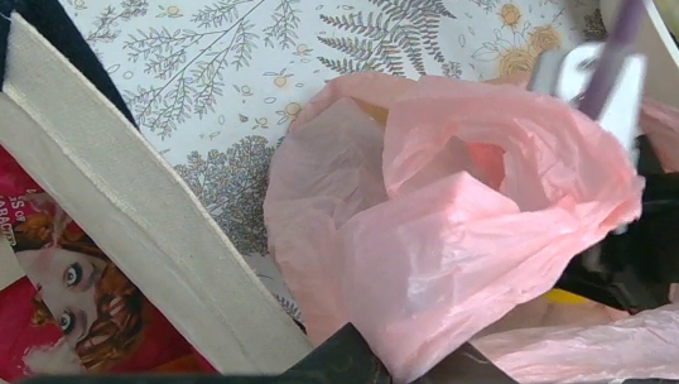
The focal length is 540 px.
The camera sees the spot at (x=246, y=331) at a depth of 16.9 cm.
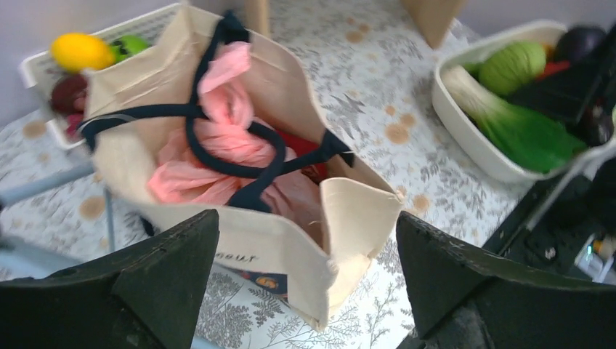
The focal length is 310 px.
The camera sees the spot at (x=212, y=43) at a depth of 32.9 cm.
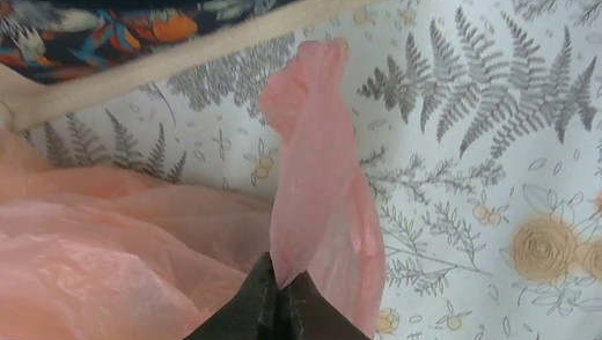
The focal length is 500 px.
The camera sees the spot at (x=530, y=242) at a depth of 33.9 cm.
